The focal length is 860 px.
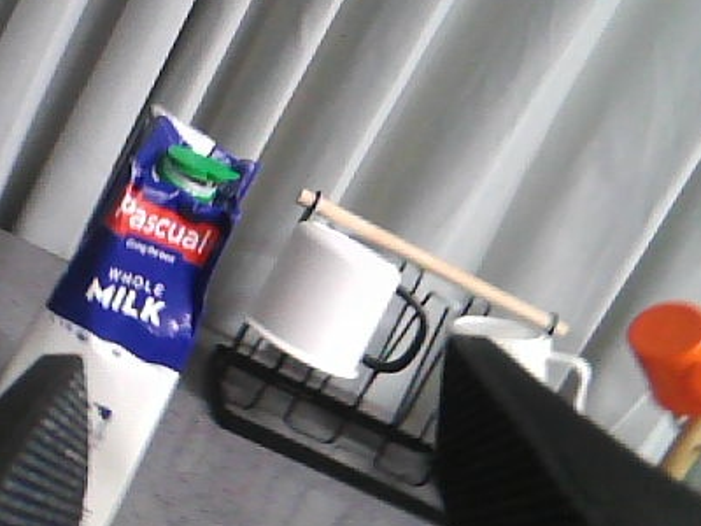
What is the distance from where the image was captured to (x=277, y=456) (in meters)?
0.647

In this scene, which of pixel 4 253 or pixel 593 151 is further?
pixel 593 151

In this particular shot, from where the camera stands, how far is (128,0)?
0.735m

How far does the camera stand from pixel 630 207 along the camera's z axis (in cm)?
88.8

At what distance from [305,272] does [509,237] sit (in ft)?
1.114

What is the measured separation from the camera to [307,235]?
624 millimetres

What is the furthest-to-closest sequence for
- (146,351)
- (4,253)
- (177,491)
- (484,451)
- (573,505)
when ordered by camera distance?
(4,253), (177,491), (146,351), (484,451), (573,505)

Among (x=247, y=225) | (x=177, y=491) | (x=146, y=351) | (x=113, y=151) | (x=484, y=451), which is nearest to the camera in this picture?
(x=484, y=451)

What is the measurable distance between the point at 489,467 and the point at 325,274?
0.511 meters

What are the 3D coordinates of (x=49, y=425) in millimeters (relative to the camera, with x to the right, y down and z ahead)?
(-35, 19, 100)

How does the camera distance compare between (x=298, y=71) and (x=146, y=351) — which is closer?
(x=146, y=351)

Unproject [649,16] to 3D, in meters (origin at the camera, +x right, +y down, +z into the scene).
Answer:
(0.288, -0.239, 0.845)

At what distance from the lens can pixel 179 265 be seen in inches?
15.16

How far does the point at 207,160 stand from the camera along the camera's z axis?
0.392 meters

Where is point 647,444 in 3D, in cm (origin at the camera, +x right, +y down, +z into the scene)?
(30.8, 18.7, 95.4)

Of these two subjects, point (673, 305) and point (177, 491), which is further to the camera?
point (673, 305)

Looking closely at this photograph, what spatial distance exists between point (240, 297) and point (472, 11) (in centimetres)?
35.7

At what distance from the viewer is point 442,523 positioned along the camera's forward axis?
0.698m

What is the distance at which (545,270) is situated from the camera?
2.952ft

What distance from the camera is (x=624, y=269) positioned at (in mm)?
901

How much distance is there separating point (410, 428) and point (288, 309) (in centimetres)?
25.7

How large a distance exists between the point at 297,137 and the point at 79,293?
47.6 cm

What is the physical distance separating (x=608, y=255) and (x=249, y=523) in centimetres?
51.4
